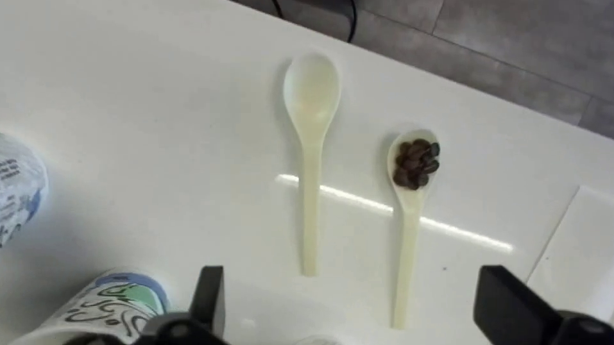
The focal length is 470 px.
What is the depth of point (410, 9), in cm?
111.1
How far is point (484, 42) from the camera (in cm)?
114.6
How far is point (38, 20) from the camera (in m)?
0.277
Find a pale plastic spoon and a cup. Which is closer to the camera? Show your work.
Pale plastic spoon: pixel (310, 80), depth ~ 29.2 cm
Cup: pixel (122, 298), depth ~ 26.1 cm
Depths: 26.1 < 29.2
Closer to the camera: cup
